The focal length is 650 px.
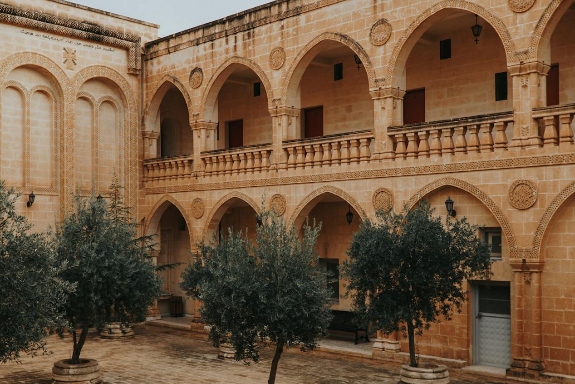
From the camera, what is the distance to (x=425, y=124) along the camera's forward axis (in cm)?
1383

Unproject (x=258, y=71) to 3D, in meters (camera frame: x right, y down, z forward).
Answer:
(-0.76, -3.12, 17.01)

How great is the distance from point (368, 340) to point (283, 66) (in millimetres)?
7215

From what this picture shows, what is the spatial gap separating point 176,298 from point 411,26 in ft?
38.6

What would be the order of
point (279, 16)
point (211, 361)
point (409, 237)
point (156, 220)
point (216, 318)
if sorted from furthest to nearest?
point (156, 220) > point (279, 16) > point (211, 361) > point (409, 237) > point (216, 318)

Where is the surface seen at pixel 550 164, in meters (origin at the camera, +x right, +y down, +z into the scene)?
(4.81, -0.49, 12.27)

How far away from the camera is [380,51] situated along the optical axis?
14.7 metres

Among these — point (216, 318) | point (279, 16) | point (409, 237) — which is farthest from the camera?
point (279, 16)

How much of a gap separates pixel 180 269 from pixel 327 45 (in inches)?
380

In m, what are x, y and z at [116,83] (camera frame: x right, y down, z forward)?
(-5.15, -3.27, 19.48)

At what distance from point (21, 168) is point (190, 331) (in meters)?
6.51

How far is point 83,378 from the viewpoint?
11.2 m

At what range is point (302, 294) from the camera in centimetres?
891

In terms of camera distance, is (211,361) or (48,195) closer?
(211,361)

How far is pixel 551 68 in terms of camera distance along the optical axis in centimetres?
1452

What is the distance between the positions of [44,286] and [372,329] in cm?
603

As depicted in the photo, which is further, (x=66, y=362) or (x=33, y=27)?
(x=33, y=27)

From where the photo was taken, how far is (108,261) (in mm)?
11445

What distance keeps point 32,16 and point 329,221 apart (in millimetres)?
9848

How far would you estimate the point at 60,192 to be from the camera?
18129mm

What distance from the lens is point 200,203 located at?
18.4 m

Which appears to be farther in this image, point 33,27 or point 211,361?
point 33,27

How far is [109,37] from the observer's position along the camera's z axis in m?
19.2
